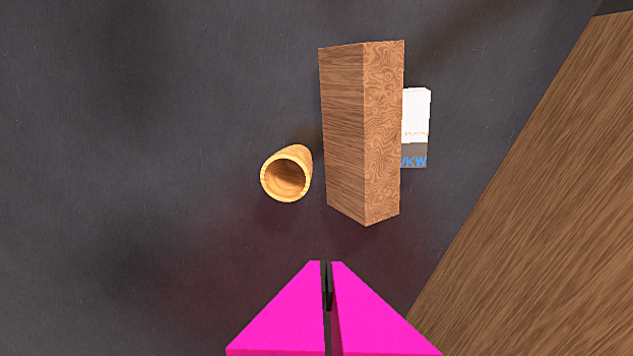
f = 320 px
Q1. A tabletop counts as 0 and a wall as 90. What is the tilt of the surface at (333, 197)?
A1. 51 degrees.

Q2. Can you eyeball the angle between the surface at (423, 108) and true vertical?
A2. 90 degrees.

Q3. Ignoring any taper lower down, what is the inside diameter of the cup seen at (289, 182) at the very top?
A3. 4.4 cm.

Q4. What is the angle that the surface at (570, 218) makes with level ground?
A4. 90 degrees.

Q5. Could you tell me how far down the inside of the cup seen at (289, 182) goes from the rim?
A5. 6.5 cm.

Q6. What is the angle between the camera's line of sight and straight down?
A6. 22 degrees.

